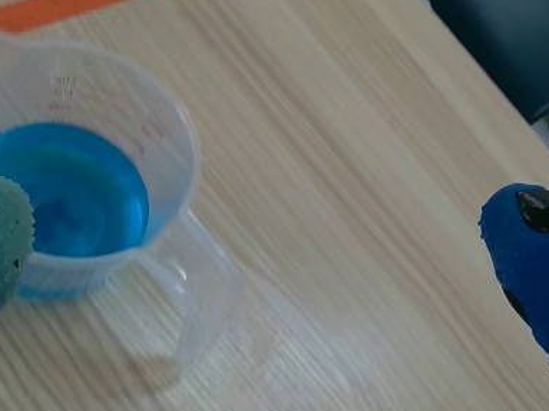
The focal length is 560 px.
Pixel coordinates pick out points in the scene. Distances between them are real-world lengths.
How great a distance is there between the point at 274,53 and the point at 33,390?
25.8 cm

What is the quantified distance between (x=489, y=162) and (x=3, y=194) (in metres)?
0.416

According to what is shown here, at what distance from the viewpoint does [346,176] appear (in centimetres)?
37.7

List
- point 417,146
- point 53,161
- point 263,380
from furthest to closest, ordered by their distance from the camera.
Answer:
point 417,146 > point 263,380 > point 53,161

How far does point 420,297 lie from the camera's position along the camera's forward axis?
14.29 inches

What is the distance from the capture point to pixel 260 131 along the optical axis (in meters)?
0.360

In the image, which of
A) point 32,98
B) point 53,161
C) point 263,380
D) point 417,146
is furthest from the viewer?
point 417,146

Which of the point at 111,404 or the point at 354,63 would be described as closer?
the point at 111,404

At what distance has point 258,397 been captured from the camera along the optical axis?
29.1 centimetres

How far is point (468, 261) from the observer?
1.294 feet

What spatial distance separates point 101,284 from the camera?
0.892 feet

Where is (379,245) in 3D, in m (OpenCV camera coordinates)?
(0.069, 0.026, 0.364)

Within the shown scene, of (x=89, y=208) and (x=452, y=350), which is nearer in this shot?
(x=89, y=208)

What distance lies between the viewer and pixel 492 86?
0.496m

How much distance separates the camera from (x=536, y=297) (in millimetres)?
97

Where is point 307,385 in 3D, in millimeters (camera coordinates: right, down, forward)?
(18, 97, 305)

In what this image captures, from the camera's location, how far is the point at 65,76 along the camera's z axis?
23.7cm

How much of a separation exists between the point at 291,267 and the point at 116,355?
0.359 feet

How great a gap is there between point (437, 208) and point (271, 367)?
7.03 inches

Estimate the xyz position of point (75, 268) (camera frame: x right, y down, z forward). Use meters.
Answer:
(-0.068, 0.021, 0.197)

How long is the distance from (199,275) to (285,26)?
22.7 cm

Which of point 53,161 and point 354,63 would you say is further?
point 354,63

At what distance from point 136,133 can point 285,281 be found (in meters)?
0.123
